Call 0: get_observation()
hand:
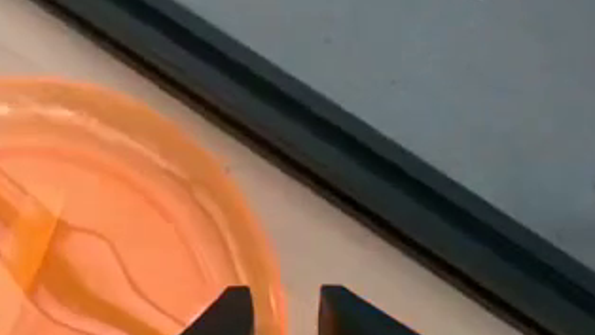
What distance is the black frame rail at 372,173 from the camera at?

It's about 19 cm away.

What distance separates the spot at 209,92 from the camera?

Somewhere near 19 cm.

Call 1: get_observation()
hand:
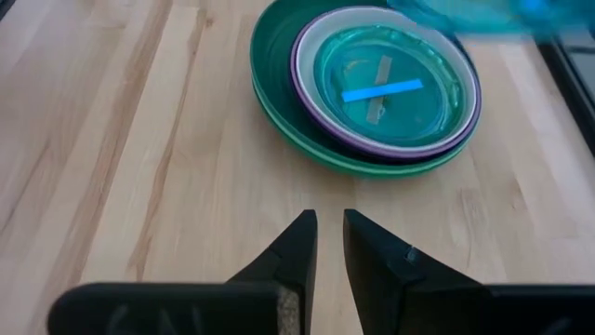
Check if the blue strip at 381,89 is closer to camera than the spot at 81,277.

no

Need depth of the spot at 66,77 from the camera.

It's roughly 33 cm from the lens.

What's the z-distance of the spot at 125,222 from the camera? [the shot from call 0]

The camera is 18 cm from the spot at 125,222.

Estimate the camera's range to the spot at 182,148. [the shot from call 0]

The camera is 18 cm from the spot at 182,148.

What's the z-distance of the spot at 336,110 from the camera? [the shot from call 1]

Around 28 cm.

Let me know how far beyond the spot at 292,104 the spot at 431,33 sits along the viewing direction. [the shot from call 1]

Looks like 5 cm.

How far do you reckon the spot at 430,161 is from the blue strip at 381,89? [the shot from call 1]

Around 9 cm.

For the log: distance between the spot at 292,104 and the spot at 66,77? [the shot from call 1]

Straight line: 26 cm.

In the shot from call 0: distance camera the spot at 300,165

19 cm.

